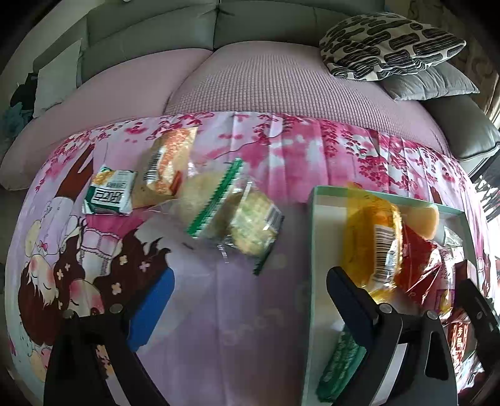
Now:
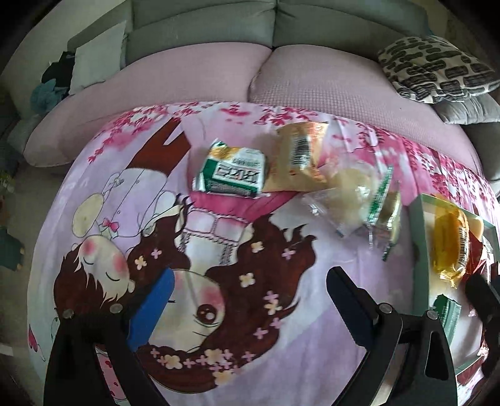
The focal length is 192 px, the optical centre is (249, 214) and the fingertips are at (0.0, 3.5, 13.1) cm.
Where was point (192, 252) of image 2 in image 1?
[86, 265]
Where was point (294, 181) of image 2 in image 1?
[146, 196]
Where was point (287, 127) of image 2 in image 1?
[155, 140]
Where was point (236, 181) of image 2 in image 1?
[106, 203]
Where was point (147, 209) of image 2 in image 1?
[62, 231]
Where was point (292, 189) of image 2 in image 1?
[152, 204]
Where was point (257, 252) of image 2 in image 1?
[123, 265]
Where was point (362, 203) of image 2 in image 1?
[193, 213]
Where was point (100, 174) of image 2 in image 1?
[41, 202]
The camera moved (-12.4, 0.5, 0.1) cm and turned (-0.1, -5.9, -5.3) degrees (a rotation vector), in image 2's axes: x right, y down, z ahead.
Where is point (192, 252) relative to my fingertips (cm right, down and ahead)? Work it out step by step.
In image 1: (86, 265)
Lens distortion: too large to triangulate
Depth by eye ~ 17.5 cm
Right of the camera ~ -5.4 cm
Down from the camera ~ 3.6 cm
Offset = (right, down, depth) - fingertips = (-5.4, 3.6, 17.5) - (0.0, 3.5, 13.1) = (-5.4, 0.1, 4.4) cm
Would closing now pinch that exact spot? no
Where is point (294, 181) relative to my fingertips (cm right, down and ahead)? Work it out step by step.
In image 1: (146, 196)
Lens distortion: too large to triangulate
Depth by eye ~ 17.8 cm
Right of the camera ~ 4.3 cm
Down from the camera ~ -3.2 cm
Offset = (right, down, depth) - fingertips = (4.3, -3.2, 17.8) - (0.0, 3.5, 13.1) = (4.3, -6.7, 4.7) cm
Would closing now pinch that exact spot? no
